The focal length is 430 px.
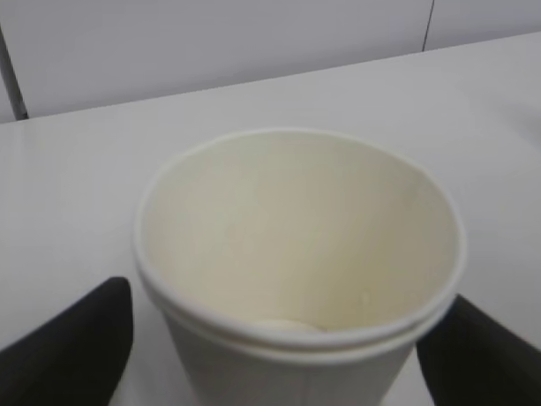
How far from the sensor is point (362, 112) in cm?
32.4

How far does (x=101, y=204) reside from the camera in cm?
22.7

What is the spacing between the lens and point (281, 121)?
0.31m

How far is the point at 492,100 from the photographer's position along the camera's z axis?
1.140 ft

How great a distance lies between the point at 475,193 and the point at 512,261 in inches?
2.09

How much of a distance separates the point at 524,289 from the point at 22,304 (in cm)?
20.5

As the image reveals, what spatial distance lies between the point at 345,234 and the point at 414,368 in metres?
0.06

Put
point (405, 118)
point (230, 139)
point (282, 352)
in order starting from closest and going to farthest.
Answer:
point (282, 352)
point (230, 139)
point (405, 118)

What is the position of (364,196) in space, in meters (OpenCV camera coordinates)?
(0.027, -0.002, 0.125)

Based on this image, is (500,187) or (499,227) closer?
(499,227)

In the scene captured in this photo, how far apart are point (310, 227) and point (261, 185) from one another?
0.02 metres

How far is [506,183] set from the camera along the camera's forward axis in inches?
9.91

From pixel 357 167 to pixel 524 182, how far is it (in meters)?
0.18

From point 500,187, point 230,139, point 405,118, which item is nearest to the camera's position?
point 230,139

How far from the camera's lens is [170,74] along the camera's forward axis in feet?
1.14

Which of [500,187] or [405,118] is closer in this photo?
[500,187]

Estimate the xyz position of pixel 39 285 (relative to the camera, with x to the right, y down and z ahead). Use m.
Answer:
(-0.095, 0.034, 0.182)

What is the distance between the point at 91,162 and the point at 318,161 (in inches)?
7.04

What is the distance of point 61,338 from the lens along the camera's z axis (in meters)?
0.09

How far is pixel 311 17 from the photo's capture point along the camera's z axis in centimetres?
38.2

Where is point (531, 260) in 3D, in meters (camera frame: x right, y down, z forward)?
(0.119, 0.026, 0.200)

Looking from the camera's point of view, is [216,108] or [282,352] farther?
[216,108]

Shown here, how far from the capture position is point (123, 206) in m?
0.23
